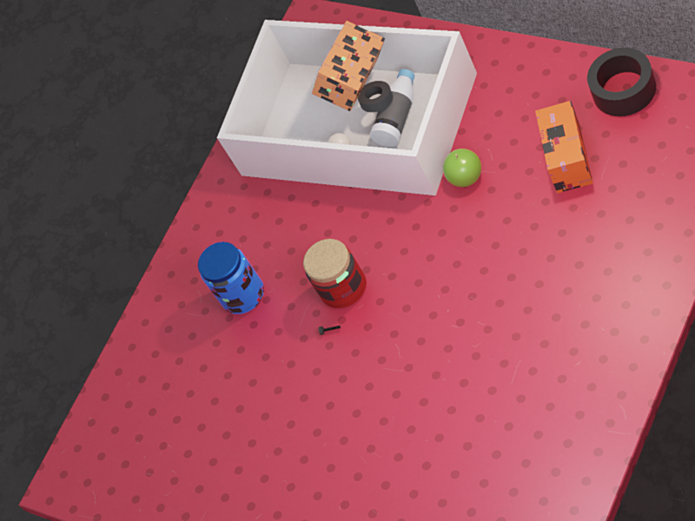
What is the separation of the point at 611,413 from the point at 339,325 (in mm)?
496

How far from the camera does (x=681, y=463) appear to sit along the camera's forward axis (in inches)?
133.50

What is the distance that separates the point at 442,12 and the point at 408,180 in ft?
2.97

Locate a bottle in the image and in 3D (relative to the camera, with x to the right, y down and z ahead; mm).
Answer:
[394,112], at (83, -259, 3116)

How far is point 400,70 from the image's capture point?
3.17 meters

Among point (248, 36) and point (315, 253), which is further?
point (248, 36)

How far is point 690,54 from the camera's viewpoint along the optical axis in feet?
11.76

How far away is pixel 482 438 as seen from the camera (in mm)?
2786

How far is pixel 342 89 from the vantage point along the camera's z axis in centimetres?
306.4

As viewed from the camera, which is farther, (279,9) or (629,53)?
(279,9)

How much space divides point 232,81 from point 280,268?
4.182 ft

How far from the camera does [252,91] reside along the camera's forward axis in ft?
10.49

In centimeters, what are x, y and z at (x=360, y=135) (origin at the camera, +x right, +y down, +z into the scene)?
(2.4, -22.4, 317.5)

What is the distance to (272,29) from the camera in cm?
323.3

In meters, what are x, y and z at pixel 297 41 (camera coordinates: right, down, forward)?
(-0.091, -0.399, 3.240)

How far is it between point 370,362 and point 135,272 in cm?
125.2

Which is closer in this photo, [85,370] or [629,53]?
[629,53]

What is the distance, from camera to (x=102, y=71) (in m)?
4.42
